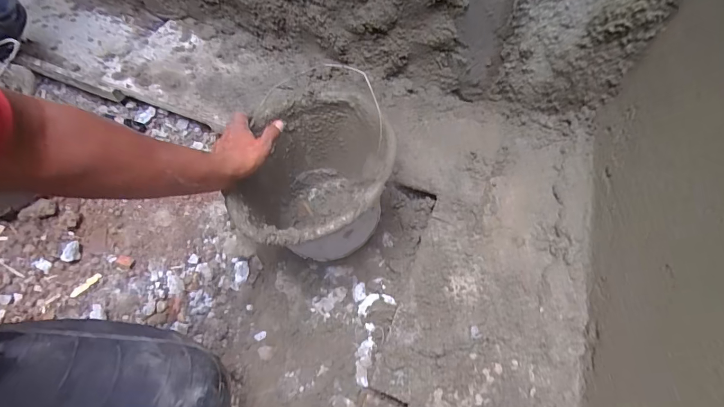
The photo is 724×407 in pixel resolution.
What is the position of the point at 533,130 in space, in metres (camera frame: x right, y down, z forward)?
(0.405, -0.172, 0.911)

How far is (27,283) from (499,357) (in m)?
0.86

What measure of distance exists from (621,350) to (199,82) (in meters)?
1.02

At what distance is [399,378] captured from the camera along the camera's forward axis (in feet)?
1.91

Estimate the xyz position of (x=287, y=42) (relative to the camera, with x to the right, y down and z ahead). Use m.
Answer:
(-0.200, -0.430, 1.024)

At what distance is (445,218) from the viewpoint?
0.76 meters

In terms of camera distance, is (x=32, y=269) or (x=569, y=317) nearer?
(x=569, y=317)

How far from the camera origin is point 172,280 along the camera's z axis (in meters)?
0.74

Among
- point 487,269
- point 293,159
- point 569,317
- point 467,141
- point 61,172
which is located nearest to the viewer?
point 61,172

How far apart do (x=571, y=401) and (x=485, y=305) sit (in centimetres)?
17.8

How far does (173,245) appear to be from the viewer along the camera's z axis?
77.7 cm

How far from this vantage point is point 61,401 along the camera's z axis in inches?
13.38

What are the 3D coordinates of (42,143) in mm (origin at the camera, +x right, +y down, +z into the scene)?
(-315, -59, 373)

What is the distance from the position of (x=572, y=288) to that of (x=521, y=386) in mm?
187

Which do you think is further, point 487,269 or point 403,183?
point 403,183

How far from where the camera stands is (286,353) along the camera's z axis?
2.140 ft

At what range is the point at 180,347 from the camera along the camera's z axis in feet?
1.35

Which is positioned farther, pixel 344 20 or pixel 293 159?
pixel 344 20

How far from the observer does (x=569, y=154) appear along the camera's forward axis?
837mm

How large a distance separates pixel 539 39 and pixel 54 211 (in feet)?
3.56

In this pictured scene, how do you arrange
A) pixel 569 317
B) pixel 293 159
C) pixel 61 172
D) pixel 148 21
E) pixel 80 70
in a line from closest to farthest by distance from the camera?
pixel 61 172 → pixel 569 317 → pixel 293 159 → pixel 80 70 → pixel 148 21

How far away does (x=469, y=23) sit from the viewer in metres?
0.83

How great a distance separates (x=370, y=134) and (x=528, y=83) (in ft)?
1.42
